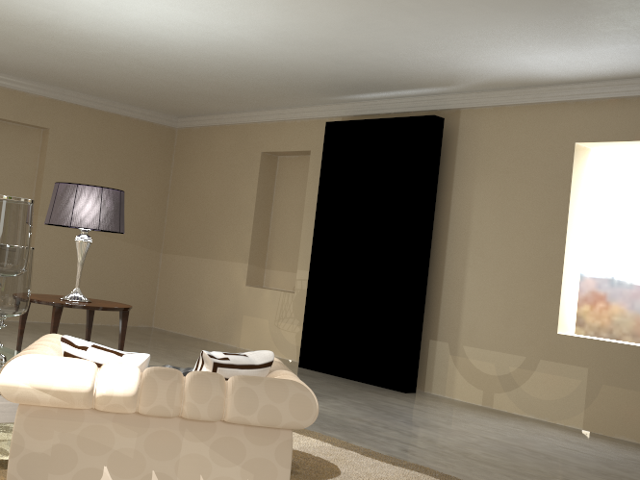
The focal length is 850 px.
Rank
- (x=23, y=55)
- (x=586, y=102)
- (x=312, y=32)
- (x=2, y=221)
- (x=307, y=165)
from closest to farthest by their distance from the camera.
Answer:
(x=2, y=221) < (x=312, y=32) < (x=586, y=102) < (x=23, y=55) < (x=307, y=165)

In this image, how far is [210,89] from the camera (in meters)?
7.68

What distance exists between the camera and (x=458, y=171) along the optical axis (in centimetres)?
674

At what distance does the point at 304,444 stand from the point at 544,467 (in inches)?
48.7

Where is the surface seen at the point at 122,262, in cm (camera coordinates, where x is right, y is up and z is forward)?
(-212, -24, 907)

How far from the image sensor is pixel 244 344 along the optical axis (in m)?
8.29

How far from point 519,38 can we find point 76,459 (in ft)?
12.7

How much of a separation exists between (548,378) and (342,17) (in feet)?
9.42

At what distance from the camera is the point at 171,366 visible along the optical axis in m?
2.52

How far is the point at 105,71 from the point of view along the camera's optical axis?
7356 mm

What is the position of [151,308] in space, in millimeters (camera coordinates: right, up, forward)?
(-1868, -757, 9380)

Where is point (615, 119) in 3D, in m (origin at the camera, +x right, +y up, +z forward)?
(1.99, 0.82, 5.88)

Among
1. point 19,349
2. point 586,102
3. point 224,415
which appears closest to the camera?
point 224,415

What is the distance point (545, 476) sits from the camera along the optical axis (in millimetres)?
4208

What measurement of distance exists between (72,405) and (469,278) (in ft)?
15.5

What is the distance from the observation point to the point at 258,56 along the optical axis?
6229 millimetres

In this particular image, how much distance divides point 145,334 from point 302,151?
96.4 inches

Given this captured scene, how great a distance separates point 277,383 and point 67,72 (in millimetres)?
5997

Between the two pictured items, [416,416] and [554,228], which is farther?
[554,228]

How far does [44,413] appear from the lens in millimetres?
2225

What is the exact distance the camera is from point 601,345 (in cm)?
581

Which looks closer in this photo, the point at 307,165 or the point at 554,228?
the point at 554,228

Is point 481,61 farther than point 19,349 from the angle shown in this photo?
Yes
